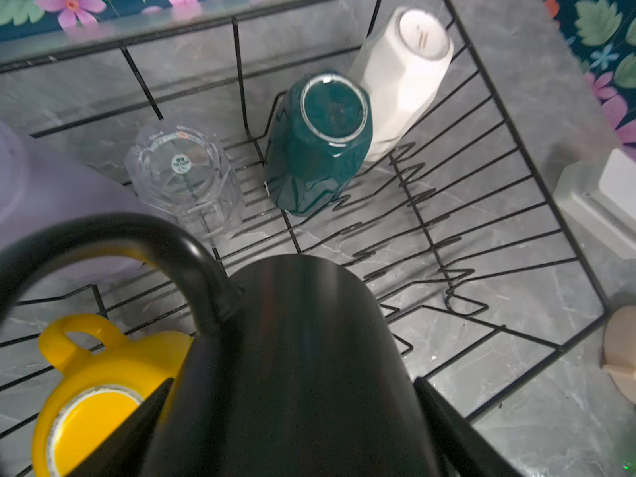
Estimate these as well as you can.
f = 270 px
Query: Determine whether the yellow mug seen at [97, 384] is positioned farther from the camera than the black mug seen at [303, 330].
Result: yes
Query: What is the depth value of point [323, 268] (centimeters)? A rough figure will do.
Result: Maybe 10 cm.
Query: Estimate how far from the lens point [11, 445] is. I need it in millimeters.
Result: Roughly 208 mm.
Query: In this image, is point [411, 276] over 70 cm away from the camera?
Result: no
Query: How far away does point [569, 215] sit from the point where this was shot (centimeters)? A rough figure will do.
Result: It's 41 cm away.
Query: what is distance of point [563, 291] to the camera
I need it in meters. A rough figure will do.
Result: The camera is 0.38 m from point [563, 291].
